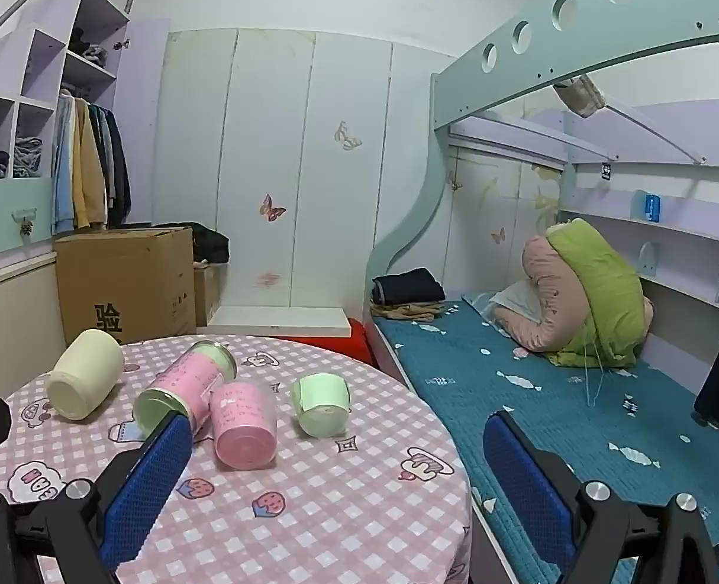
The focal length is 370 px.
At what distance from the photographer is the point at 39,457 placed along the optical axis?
228 mm

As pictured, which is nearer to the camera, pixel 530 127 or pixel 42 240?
pixel 42 240

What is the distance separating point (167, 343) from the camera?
54.0 cm

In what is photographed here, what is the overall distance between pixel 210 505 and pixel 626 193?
1981 millimetres

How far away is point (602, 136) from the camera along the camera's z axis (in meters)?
1.53

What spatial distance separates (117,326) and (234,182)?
0.91 m

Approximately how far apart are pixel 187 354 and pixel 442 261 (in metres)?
1.68

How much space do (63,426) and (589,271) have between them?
1.60 m

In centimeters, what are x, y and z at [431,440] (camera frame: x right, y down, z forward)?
(7.9, 15.6, 36.2)

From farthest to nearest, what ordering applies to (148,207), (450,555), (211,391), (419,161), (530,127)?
(419,161) > (148,207) > (530,127) > (211,391) > (450,555)

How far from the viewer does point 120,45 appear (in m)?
1.23

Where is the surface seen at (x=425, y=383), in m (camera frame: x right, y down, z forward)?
(0.202, 0.274, 1.077)

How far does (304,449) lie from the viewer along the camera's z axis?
0.33 m

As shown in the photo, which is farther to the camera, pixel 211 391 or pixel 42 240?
pixel 42 240

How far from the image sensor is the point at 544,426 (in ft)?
2.80

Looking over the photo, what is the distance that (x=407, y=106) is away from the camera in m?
1.68

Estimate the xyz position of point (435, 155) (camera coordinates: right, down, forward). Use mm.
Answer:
(389, -689, 1741)

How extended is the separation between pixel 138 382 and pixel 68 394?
0.13 meters

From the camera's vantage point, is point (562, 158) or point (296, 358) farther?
point (562, 158)

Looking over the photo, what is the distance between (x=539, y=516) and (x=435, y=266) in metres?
1.88

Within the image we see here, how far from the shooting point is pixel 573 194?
1.86 metres

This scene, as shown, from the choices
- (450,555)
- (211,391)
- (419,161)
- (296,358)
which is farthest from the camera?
(419,161)

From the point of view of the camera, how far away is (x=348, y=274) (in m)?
1.84
